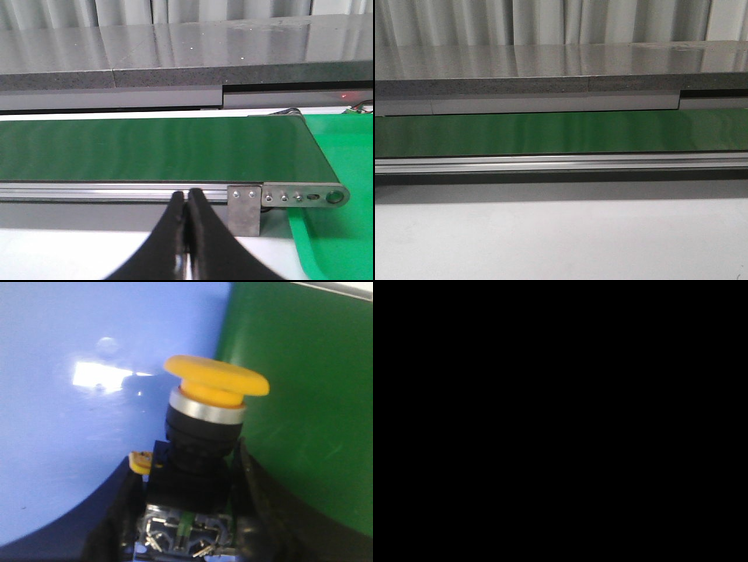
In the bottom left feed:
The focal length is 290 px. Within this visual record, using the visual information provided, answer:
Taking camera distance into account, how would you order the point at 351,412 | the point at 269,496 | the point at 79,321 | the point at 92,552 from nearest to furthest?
1. the point at 92,552
2. the point at 269,496
3. the point at 351,412
4. the point at 79,321

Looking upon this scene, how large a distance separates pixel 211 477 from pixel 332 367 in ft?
0.343

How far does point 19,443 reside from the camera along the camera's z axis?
209mm

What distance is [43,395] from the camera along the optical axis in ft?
0.686

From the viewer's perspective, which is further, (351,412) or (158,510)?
(351,412)

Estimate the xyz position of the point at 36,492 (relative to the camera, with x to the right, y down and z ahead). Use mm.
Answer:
(-111, 62, 213)

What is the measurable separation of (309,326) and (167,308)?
0.104 metres

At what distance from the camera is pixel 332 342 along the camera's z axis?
0.526 feet

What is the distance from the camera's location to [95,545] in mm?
63

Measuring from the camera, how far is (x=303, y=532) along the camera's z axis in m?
0.067

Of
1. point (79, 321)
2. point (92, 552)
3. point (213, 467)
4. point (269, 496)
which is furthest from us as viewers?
point (79, 321)

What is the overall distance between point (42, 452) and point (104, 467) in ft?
0.148

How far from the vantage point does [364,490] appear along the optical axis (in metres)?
0.170

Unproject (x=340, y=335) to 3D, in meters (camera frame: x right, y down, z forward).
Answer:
(0.085, -0.041, 0.160)

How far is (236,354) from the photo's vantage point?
156 millimetres

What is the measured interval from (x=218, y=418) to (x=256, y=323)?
0.079 metres

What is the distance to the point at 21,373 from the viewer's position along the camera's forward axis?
0.206 m

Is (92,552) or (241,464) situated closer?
(92,552)

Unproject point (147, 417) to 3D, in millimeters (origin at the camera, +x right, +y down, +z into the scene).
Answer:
(-30, 6, 218)

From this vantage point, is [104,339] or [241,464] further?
[104,339]

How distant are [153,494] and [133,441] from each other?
118 mm

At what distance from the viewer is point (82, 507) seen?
8.2 centimetres

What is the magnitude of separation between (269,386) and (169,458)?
8.0 centimetres
